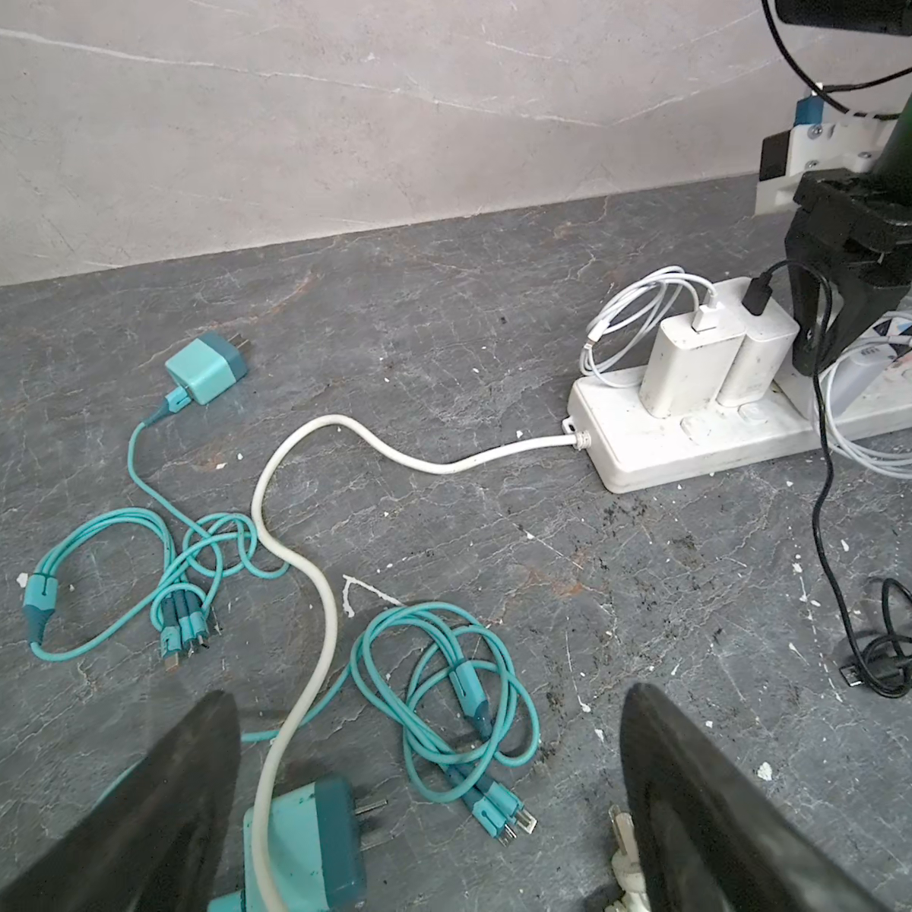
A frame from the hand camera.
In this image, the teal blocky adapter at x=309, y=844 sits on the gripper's left.
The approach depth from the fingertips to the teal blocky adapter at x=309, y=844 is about 0.055 m.
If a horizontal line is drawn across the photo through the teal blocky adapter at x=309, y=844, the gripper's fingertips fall above it.
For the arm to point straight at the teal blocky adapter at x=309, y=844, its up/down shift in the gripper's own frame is 0.150 m down.
